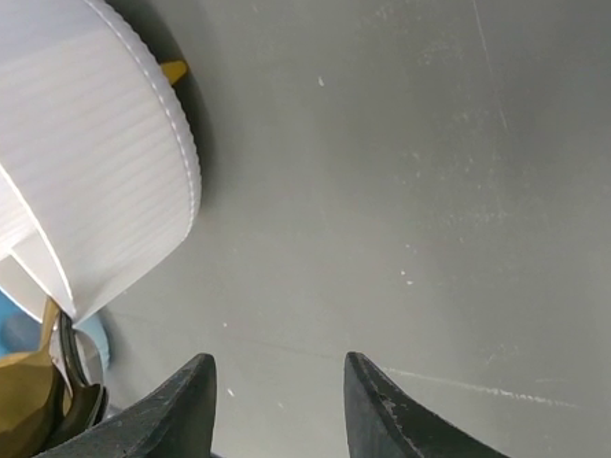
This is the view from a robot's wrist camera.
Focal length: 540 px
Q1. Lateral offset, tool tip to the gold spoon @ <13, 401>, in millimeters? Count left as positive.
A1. +99

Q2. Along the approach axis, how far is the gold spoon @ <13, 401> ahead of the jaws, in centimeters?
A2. 1.5

